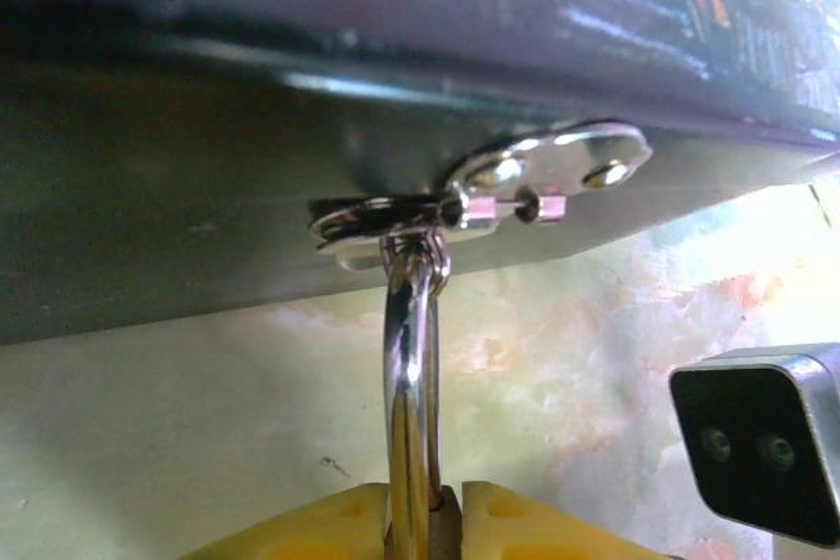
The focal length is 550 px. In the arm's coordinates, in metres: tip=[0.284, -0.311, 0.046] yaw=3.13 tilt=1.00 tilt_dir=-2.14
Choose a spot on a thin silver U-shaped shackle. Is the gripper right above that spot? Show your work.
Thin silver U-shaped shackle: at (412, 377)
Going straight down, the gripper lands at: (335, 474)
Gap right in the image ≈ -0.025 m, ignoring height (the point only appears right of the landing spot because of the viewpoint)
Gap up in the image ≈ 0.011 m
Image right, in the arm's axes = (cos(yaw), sin(yaw)) = (cos(3.13), sin(3.13)) = (-1.000, 0.012)
Image up, in the arm's axes = (-sin(yaw), cos(yaw)) = (-0.012, -1.000)
Move = gap right · image right + gap up · image up = -0.025 · (-1.000, 0.012) + 0.011 · (-0.012, -1.000) = (0.025, -0.011) m
Goal = tip + move = (0.284, -0.311) + (0.025, -0.011) = (0.309, -0.322) m
Distance to move = √(0.025² + (-0.011)²) = 0.027 m
Lined up (within 0.02 m)? 0.027 ≥ 0.02, so no
